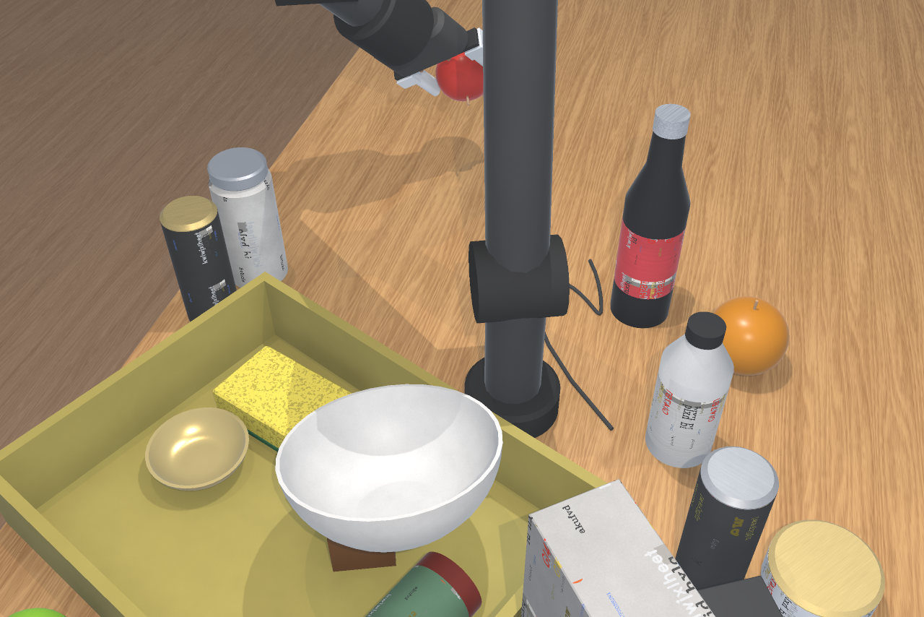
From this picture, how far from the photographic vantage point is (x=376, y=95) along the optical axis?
49.80 inches

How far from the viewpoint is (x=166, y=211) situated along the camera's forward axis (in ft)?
2.81

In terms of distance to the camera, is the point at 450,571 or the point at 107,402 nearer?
the point at 450,571

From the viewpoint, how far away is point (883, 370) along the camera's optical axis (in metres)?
0.89

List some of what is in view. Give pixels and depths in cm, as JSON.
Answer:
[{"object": "bowl", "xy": [197, 449], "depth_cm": 81.4}, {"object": "can", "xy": [822, 571], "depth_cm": 69.1}]

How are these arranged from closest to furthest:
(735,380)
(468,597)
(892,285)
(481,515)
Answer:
1. (468,597)
2. (481,515)
3. (735,380)
4. (892,285)

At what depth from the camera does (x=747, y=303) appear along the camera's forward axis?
33.66 inches

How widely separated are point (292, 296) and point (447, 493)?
25.9 cm

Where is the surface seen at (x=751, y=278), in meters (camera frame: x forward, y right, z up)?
(0.985, 0.309, 0.032)

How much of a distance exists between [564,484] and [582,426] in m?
0.12

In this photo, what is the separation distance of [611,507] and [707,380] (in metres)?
0.25

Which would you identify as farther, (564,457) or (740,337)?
(740,337)

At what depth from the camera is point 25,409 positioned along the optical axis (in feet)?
5.86

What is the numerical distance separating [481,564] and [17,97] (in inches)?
95.95

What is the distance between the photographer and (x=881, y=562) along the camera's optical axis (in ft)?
2.41

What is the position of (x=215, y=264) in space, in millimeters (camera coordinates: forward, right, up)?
(881, -236, 42)

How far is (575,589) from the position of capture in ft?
1.58

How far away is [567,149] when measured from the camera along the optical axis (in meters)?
1.17
